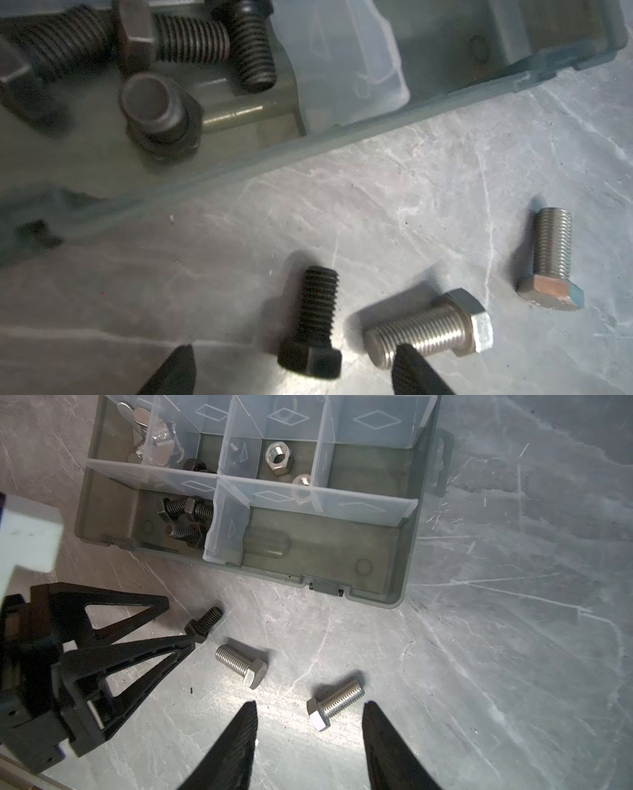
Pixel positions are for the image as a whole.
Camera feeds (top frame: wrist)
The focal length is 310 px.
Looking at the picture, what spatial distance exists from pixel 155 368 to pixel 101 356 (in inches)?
0.66

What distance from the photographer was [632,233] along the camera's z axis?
245 mm

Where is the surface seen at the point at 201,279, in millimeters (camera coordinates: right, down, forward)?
(-41, 27, 110)

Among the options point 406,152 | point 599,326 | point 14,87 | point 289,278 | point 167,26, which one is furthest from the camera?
point 599,326

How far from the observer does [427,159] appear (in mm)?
161

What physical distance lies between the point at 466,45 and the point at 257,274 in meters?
0.159

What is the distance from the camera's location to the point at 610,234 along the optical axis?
0.233 metres

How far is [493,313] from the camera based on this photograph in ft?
0.576

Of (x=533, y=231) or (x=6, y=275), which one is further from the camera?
(x=533, y=231)

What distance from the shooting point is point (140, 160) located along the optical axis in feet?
0.332

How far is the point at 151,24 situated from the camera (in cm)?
8.5

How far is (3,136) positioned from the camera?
8.5cm

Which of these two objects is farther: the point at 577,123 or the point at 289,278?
the point at 577,123

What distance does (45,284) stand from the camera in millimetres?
90

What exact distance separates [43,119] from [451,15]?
0.628 feet

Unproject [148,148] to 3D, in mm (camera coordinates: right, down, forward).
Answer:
(-52, -14, 93)

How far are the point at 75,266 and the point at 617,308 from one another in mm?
311
